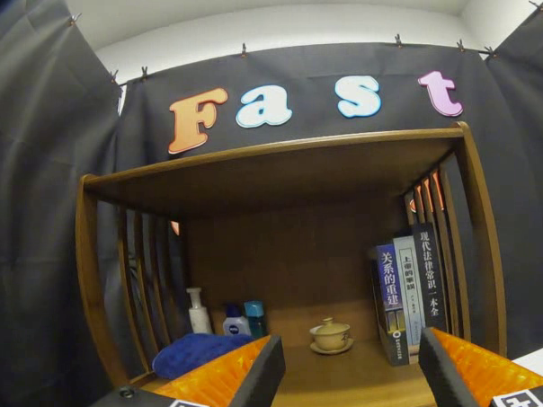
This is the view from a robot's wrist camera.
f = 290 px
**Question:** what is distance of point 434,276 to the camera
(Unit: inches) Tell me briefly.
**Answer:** Relative to the camera, point 434,276 sits at a depth of 16.1 inches.

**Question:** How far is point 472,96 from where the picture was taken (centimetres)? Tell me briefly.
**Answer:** Point 472,96 appears at a camera distance of 123.1 centimetres.

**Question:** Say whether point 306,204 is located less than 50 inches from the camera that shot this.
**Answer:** Yes.

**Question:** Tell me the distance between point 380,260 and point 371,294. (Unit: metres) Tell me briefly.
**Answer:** The distance separating point 380,260 and point 371,294 is roughly 0.210 metres.

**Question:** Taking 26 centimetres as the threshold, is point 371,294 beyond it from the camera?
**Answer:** Yes.

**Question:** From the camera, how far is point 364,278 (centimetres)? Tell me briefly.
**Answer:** The camera is separated from point 364,278 by 60.6 centimetres.

